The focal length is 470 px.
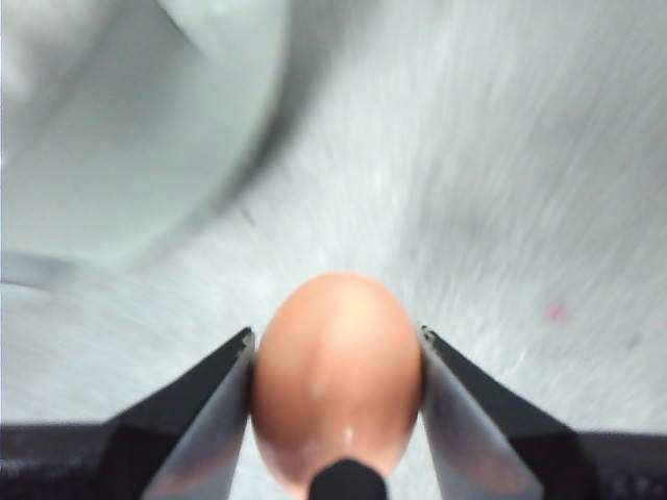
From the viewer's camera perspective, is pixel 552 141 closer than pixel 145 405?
No

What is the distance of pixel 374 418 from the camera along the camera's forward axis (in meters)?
0.10

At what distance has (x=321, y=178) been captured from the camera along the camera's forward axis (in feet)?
0.78

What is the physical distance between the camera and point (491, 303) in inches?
8.98

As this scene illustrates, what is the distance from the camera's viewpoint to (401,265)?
0.23 meters

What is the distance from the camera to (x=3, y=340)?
0.824 feet

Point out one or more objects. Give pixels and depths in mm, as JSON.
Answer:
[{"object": "egg", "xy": [336, 374], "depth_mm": 101}]

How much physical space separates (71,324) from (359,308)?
0.20 metres

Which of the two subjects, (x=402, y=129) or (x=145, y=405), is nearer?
(x=145, y=405)

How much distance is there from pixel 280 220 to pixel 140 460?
0.18m

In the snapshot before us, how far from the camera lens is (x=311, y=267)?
0.24m

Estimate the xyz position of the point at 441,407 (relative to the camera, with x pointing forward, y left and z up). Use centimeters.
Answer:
(10.7, -2.3, -3.6)

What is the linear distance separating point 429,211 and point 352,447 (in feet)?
0.51

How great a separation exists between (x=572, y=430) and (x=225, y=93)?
0.590ft

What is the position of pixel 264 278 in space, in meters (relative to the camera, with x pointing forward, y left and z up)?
(0.240, 0.040, -0.015)

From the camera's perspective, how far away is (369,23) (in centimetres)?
23.7

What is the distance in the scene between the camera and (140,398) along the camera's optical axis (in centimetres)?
24.3
